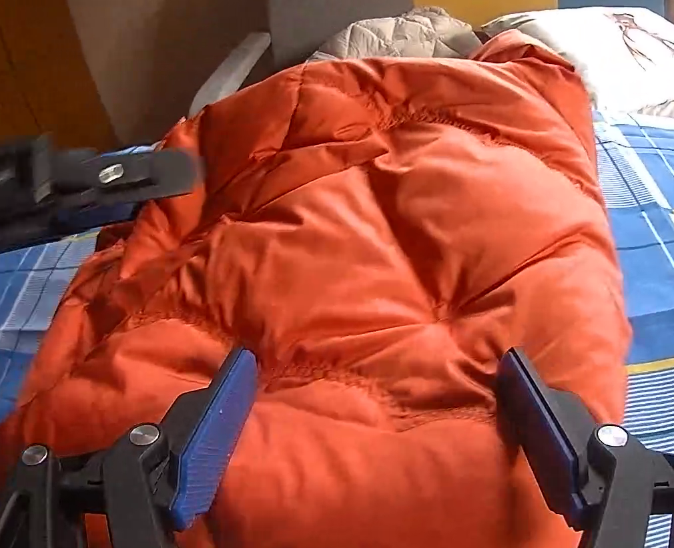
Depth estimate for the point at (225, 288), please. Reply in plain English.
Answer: I'd say 13.5 cm.
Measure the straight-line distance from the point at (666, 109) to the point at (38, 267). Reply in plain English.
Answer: It's about 102.0 cm.
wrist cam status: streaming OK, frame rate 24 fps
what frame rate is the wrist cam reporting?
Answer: The wrist cam is reporting 24 fps.
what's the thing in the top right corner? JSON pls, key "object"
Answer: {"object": "white pillow with a dark red design"}
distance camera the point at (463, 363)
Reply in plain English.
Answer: Maybe 11.1 cm.
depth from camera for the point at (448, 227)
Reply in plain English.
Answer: Depth: 13.2 cm.
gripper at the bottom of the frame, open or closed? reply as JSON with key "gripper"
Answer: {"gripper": "open"}
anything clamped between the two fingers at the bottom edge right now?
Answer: No, nothing looks clamped; the fingers are spread apart over puffy orange fabric.
